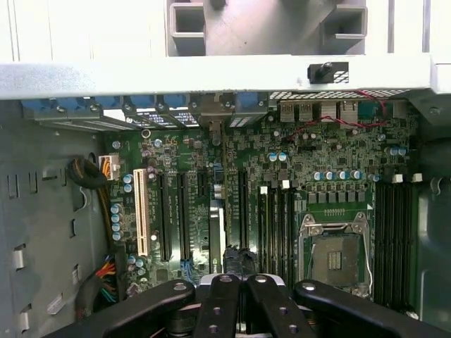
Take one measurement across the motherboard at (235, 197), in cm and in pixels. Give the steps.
True span ~ 27.4 cm
Edges: (111, 197), (375, 199)
Apparent span = sqrt((375 - 111)**2 + (199 - 197)**2) = 264 px
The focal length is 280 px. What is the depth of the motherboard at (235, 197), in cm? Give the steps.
Distance from the camera = focal length * true span / apparent span = 280 * 27.4 / 264 = 29.1 cm
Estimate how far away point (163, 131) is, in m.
0.278
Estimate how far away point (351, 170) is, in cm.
28.6
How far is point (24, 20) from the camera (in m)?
0.287
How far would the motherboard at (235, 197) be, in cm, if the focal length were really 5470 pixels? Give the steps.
Distance from the camera = focal length * true span / apparent span = 5470 * 27.4 / 264 = 567.7 cm
